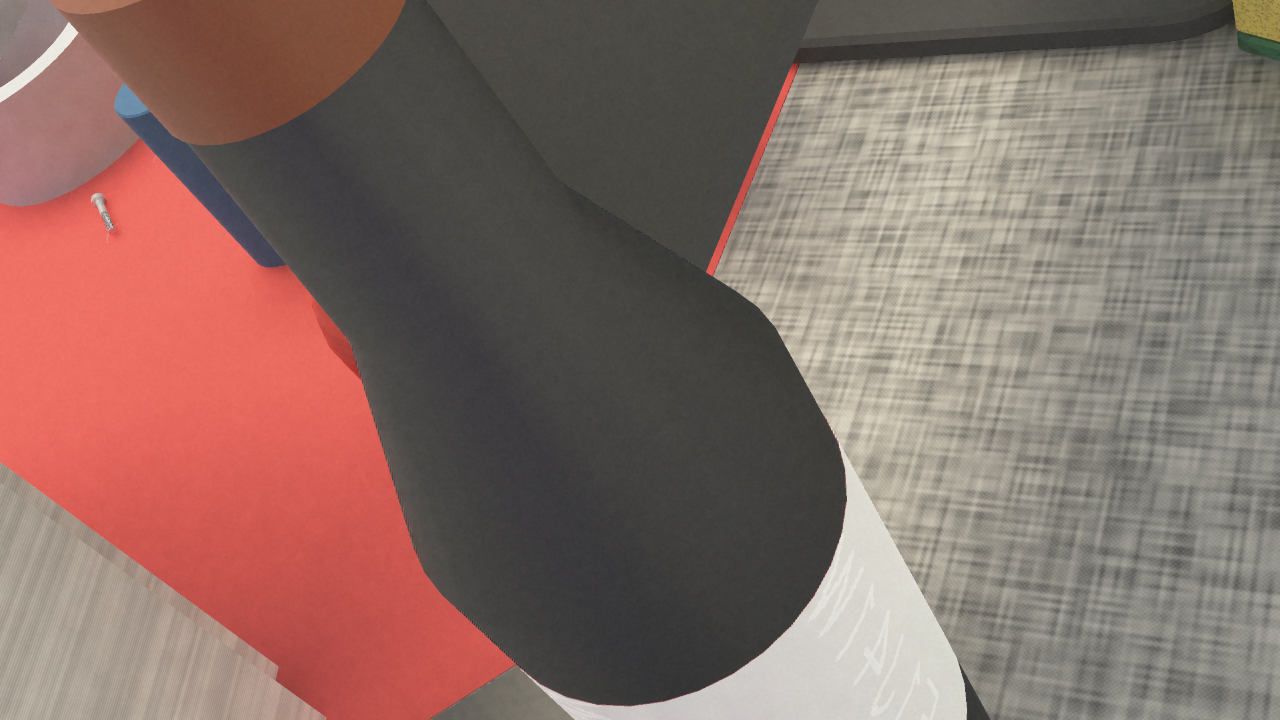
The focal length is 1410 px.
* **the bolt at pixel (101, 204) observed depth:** 0.56 metres
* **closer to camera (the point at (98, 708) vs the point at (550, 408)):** the point at (550, 408)
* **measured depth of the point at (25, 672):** 0.28 metres
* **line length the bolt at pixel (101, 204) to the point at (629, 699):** 0.44 metres
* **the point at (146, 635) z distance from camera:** 0.31 metres
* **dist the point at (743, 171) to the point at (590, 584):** 0.15 metres
